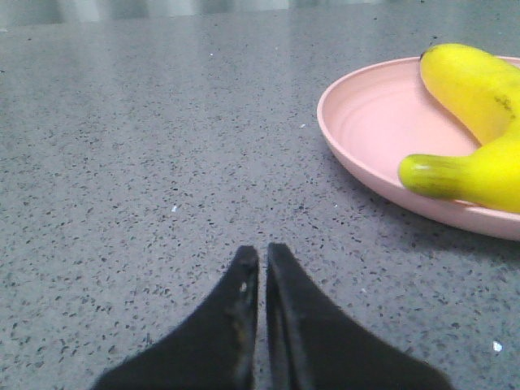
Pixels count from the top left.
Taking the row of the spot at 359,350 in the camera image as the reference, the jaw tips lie above it.
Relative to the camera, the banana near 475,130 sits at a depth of 0.241 metres.
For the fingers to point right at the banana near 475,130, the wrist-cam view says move up.
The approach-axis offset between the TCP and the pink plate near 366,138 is 0.161 metres.
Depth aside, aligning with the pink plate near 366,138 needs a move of 0.073 metres to the right and 0.003 metres up.
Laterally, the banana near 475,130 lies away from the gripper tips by 0.131 metres to the right.
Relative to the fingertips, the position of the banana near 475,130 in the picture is higher.
